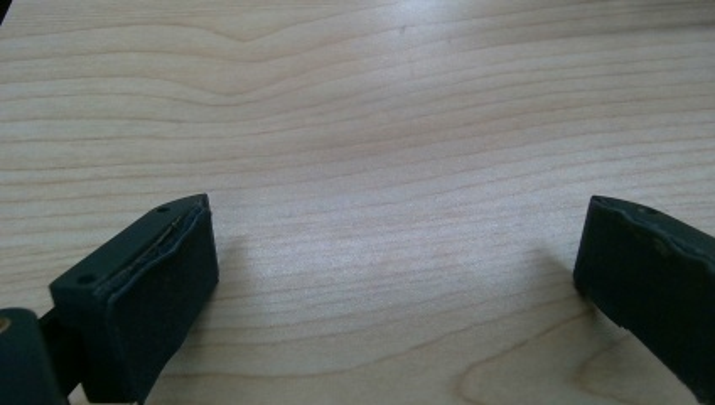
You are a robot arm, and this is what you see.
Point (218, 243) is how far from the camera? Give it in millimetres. 102 mm
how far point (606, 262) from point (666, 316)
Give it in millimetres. 14 mm
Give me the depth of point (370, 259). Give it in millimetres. 99 mm
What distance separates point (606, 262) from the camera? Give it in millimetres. 75 mm
